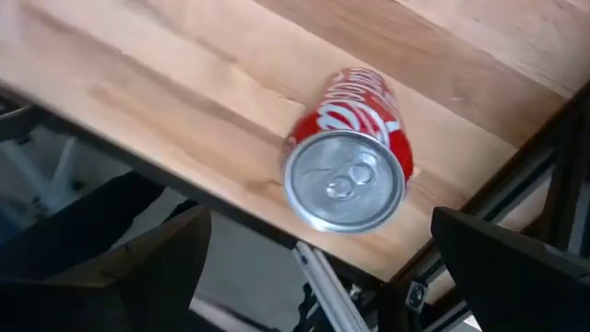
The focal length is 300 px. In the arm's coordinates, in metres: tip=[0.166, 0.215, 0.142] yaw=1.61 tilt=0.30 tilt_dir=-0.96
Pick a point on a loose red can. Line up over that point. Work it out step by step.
Loose red can: pixel (348, 175)
Going straight down, the gripper lands at: (338, 184)
Offset right in the picture: about 0.004 m
Offset up in the picture: about 0.004 m
Picture right, in the arm's axes = (cos(yaw), sin(yaw)) = (cos(1.61), sin(1.61)) = (-0.039, 0.999)
Picture up, in the arm's axes = (-sin(yaw), cos(yaw)) = (-0.999, -0.039)
Move = offset right * picture right + offset up * picture up = 0.004 * (-0.039, 0.999) + 0.004 * (-0.999, -0.039) = (-0.004, 0.004) m
New position = tip + move = (0.166, 0.215) + (-0.004, 0.004) = (0.162, 0.219) m
Length of the move = sqrt((-0.004)^2 + 0.004^2) = 0.006 m
Lined up already (within 0.02 m)? 0.006 < 0.02, so yes
